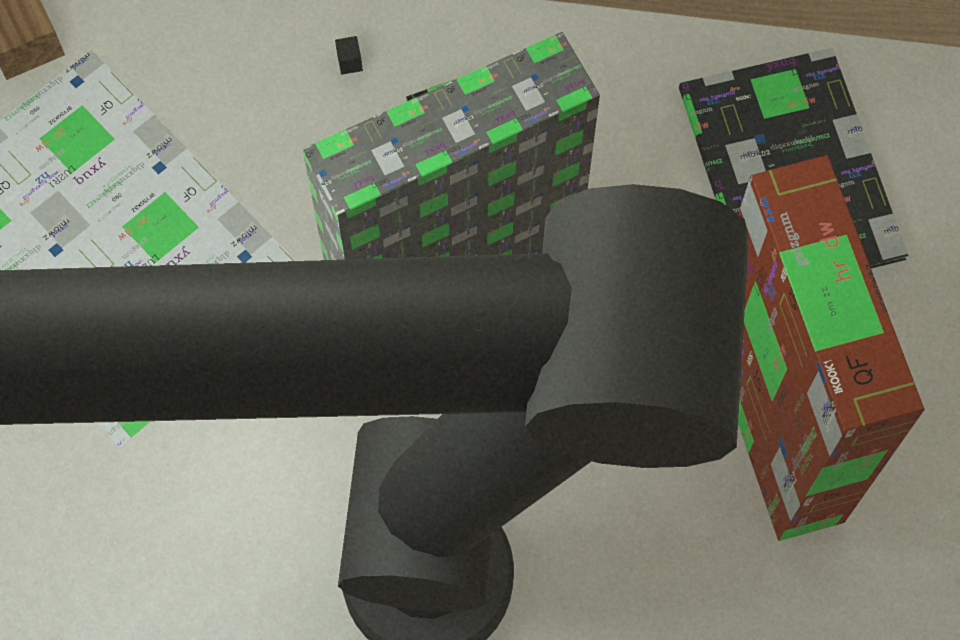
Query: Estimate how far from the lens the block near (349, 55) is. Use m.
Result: approximately 1.64 m
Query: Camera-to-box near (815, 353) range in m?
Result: approximately 1.26 m
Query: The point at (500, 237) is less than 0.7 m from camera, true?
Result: no
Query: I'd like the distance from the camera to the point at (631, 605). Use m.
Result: approximately 1.50 m
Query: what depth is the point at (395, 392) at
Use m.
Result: approximately 0.92 m
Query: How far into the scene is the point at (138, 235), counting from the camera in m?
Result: approximately 1.61 m
